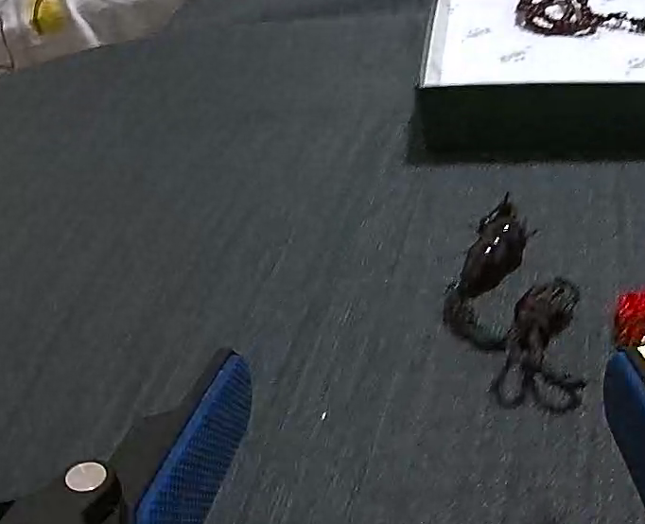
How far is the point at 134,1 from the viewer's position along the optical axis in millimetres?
711

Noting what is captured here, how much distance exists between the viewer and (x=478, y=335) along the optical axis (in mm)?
189

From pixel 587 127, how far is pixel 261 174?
6.16 inches

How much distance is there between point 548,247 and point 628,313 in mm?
48

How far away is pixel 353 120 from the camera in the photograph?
0.987 feet

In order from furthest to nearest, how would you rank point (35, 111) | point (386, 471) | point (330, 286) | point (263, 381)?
1. point (35, 111)
2. point (330, 286)
3. point (263, 381)
4. point (386, 471)

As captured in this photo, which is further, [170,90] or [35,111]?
[35,111]

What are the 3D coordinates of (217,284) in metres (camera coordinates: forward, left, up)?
(0.236, 0.043, -0.009)

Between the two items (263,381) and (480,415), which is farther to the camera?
(263,381)

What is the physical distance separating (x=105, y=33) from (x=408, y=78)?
1.997 feet

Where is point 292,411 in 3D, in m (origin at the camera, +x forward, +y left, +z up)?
(0.187, 0.011, -0.049)

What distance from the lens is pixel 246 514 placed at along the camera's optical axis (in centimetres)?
16.4

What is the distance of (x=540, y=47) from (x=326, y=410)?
0.257 metres

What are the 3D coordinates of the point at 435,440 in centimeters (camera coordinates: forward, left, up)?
(16.8, -3.2, -5.4)

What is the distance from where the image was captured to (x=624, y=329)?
6.65 inches

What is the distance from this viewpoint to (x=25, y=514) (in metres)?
0.076

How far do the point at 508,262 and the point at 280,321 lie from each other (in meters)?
0.087

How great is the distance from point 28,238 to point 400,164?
0.205m

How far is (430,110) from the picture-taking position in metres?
0.250

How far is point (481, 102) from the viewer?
23.9cm

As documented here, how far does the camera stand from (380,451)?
169 millimetres

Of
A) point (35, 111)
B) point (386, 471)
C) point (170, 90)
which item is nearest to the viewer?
point (386, 471)

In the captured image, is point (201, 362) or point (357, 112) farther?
point (357, 112)
